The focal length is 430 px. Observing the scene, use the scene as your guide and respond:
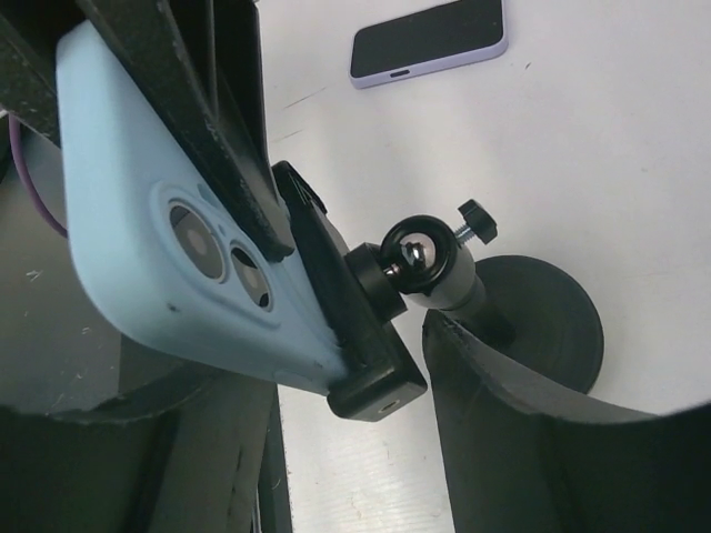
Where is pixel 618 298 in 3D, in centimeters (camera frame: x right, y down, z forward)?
(16.7, 1.6, 27.4)

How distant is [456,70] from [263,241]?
0.363m

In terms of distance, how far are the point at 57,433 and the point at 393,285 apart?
10.6cm

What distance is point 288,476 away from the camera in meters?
0.314

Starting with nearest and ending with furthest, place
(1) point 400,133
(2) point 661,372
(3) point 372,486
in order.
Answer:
1. (2) point 661,372
2. (3) point 372,486
3. (1) point 400,133

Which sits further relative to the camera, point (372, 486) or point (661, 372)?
point (372, 486)

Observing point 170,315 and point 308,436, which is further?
point 308,436

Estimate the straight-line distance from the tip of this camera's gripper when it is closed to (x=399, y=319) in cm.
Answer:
18.0

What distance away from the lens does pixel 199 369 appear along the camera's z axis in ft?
0.316

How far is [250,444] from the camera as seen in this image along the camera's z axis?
0.111 metres

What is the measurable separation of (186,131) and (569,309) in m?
0.243

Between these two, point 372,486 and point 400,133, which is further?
point 400,133

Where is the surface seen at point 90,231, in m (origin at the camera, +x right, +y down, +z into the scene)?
(-0.039, -0.006, 0.062)

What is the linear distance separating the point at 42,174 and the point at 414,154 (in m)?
0.541

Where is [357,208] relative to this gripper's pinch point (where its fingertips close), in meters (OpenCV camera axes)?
(0.002, -0.074, 0.229)

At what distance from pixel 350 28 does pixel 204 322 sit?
0.491 meters

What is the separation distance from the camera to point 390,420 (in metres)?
0.300

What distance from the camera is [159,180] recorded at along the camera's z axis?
0.072m

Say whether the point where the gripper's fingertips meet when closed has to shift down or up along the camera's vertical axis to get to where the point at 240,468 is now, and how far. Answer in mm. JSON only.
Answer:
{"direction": "down", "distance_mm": 29}

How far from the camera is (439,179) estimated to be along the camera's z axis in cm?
35.8

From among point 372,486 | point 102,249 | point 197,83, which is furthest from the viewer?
point 372,486

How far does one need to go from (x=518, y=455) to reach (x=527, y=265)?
0.769ft

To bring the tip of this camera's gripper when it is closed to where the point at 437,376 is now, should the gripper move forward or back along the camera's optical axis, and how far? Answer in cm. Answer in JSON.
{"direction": "back", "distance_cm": 1.8}

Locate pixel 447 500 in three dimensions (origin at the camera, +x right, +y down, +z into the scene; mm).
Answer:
(56, 142, 269)

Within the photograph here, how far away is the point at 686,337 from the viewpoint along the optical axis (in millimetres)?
253

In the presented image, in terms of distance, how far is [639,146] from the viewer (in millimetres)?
305

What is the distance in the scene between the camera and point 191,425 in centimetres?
7.3
